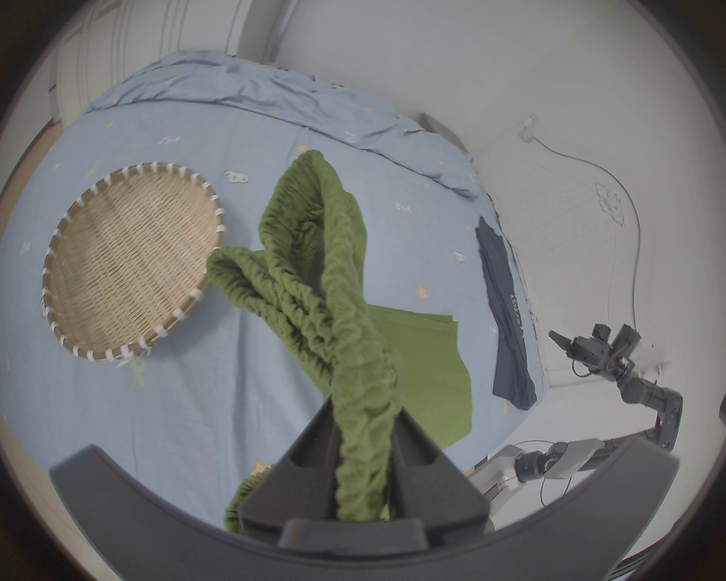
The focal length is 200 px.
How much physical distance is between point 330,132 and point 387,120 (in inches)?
9.82

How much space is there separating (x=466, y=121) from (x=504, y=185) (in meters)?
0.823

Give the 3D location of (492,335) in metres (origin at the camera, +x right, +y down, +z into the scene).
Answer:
(0.385, 0.132, 0.510)

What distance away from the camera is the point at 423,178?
2.092 ft

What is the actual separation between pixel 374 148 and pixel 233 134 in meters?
0.401

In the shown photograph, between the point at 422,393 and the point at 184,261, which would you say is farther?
the point at 422,393

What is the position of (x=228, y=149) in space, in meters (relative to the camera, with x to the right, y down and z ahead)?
(-0.290, -0.304, 0.313)

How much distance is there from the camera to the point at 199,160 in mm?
275

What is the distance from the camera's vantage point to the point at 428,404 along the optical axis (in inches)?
11.71

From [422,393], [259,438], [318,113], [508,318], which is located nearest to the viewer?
[259,438]

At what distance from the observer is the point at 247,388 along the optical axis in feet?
0.711

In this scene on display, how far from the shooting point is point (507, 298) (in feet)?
2.022

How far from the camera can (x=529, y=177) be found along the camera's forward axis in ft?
2.495

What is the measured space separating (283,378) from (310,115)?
659 millimetres

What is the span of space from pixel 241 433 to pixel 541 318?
1.108 metres

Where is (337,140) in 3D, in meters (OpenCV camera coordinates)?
(-0.073, -0.445, 0.488)

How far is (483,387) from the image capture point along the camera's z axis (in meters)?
0.424

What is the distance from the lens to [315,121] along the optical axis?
45.0 centimetres

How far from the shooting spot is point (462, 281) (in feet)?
1.697

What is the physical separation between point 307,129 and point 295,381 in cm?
62.3

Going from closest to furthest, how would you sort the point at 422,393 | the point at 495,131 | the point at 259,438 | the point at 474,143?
1. the point at 259,438
2. the point at 422,393
3. the point at 495,131
4. the point at 474,143

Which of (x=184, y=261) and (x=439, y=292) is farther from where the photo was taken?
(x=439, y=292)

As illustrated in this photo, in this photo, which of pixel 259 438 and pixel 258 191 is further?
pixel 258 191
